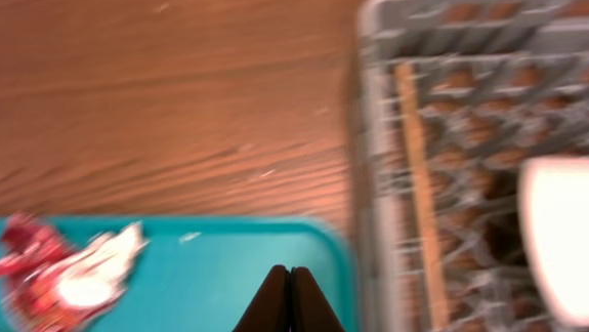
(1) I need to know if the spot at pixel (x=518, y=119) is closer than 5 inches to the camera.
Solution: no
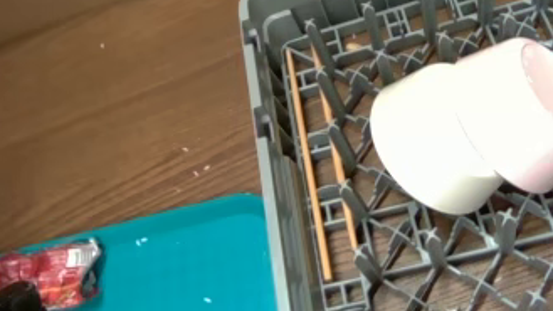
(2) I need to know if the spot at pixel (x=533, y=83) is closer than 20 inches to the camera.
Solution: yes
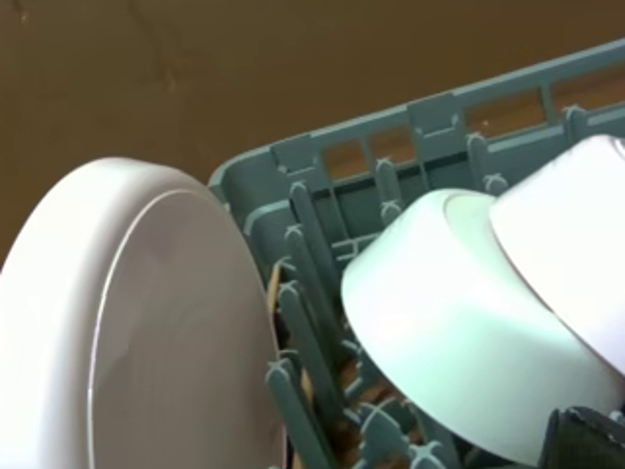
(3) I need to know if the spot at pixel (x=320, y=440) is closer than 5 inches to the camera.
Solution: no
